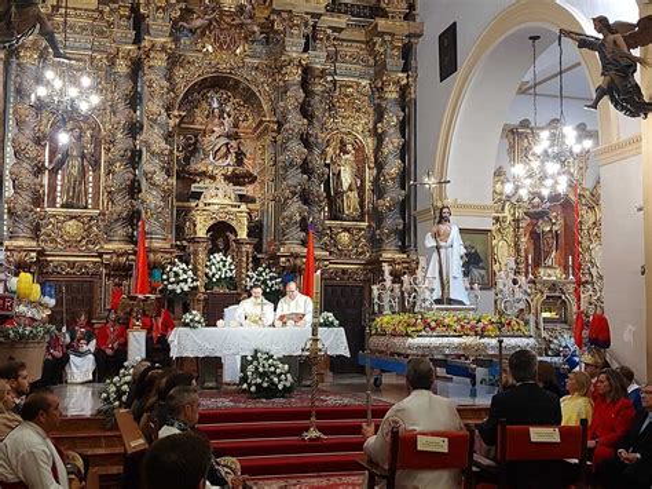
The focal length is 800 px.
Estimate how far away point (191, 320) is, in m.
11.90
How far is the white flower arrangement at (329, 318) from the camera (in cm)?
1308.6
